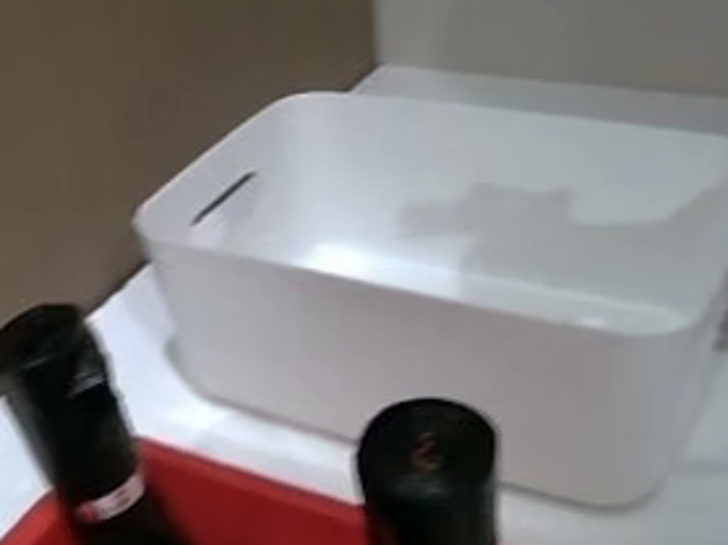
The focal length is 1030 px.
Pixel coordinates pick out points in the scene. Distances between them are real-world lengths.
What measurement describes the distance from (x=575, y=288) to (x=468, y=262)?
6.9cm

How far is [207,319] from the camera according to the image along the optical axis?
549mm

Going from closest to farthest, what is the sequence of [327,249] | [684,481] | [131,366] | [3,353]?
1. [3,353]
2. [684,481]
3. [131,366]
4. [327,249]

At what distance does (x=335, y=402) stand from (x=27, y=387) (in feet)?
0.685

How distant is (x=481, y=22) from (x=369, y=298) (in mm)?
526

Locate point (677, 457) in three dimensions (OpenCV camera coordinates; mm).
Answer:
(158, 95, 545)

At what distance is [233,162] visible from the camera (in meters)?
0.631

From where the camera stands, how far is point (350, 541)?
16.64 inches

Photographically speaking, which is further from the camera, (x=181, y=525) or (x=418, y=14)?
(x=418, y=14)

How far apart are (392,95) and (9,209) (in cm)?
43.9

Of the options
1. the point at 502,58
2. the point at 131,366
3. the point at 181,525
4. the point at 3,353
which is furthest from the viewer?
the point at 502,58

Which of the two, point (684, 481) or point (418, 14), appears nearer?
point (684, 481)

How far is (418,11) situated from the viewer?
962 mm

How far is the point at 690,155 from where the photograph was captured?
59.5 centimetres

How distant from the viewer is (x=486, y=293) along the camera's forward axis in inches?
26.38

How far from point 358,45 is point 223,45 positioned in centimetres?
22.4

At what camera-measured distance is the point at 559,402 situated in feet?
1.546

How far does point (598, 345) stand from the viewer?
441mm

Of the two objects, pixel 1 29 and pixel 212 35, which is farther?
pixel 212 35

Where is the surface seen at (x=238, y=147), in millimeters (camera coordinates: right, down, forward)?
(-78, -77, 636)

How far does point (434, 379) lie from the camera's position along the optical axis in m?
0.496

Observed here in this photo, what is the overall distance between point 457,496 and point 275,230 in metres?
0.403

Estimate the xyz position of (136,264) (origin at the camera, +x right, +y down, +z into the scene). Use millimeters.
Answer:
(-162, -5, 722)
